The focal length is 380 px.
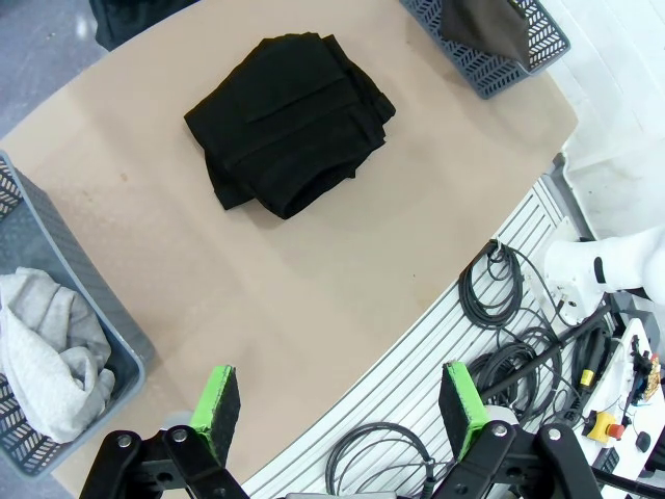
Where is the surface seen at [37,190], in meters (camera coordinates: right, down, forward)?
(-0.358, -0.072, 0.355)

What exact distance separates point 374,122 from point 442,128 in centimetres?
20.7

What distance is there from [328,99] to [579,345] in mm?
857

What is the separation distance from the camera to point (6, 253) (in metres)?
0.37

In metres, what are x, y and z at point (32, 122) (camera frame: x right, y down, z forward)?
(-0.427, -0.183, 0.392)

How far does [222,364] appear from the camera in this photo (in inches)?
17.45

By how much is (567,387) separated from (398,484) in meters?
0.51

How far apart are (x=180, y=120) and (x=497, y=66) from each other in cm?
49.8

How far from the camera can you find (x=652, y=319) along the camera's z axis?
1059mm

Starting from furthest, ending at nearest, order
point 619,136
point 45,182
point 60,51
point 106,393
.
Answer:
point 619,136 > point 60,51 > point 45,182 > point 106,393

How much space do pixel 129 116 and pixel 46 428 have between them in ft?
1.30

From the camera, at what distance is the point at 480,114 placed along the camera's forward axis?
1.968ft

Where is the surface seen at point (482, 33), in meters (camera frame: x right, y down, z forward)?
(0.222, -0.316, 0.453)

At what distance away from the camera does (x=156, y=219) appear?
437 mm

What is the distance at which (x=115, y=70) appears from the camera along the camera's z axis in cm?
43.4

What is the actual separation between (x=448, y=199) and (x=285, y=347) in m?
0.33

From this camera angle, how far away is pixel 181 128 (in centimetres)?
45.6

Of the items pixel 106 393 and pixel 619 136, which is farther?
pixel 619 136

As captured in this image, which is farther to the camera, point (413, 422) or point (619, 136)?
point (619, 136)

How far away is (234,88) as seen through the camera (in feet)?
1.39

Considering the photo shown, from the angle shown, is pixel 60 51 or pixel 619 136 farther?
pixel 619 136

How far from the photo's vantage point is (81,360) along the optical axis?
0.29 metres

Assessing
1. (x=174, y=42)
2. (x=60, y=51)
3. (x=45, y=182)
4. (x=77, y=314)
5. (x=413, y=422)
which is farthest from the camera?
(x=60, y=51)
